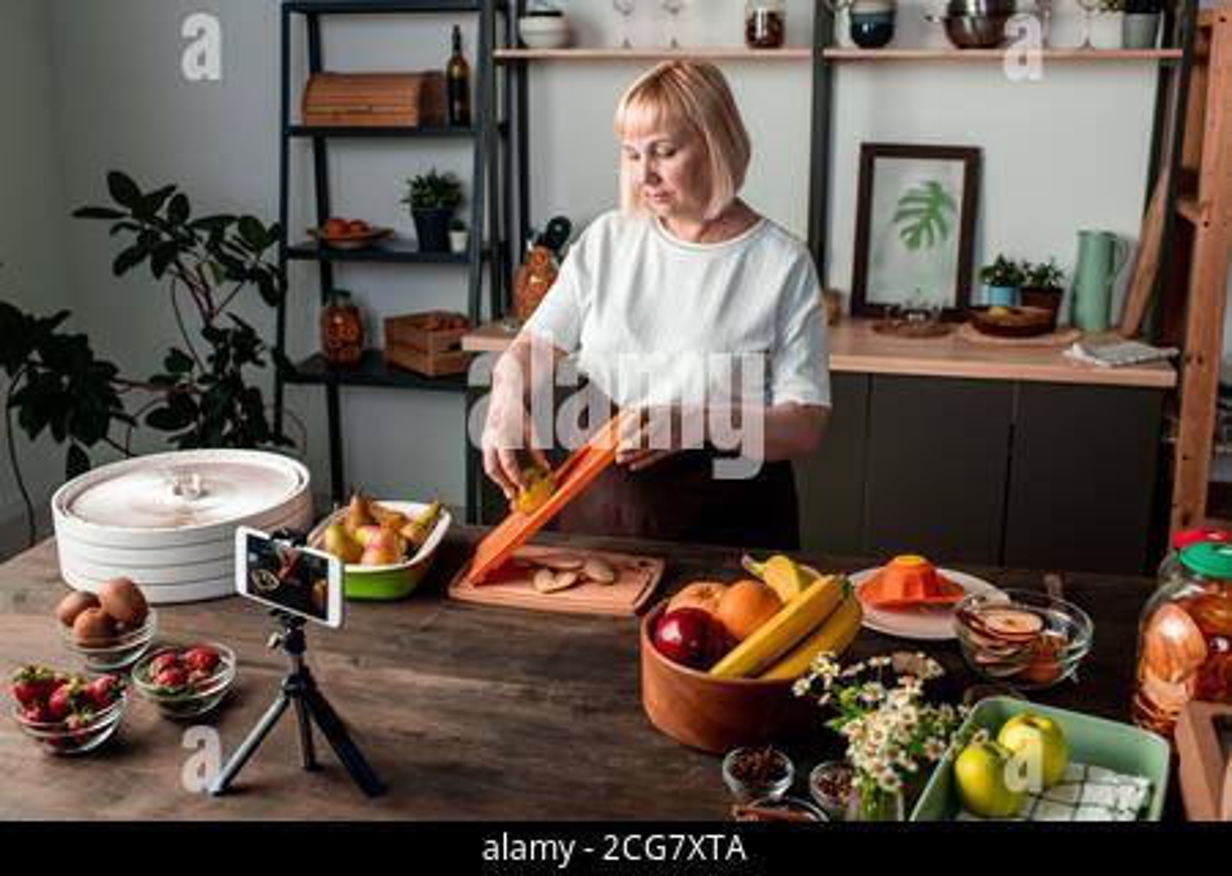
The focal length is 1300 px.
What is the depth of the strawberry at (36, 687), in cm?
141.1
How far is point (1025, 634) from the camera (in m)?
1.532
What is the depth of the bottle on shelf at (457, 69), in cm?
378.5
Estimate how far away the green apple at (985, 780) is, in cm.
120.0
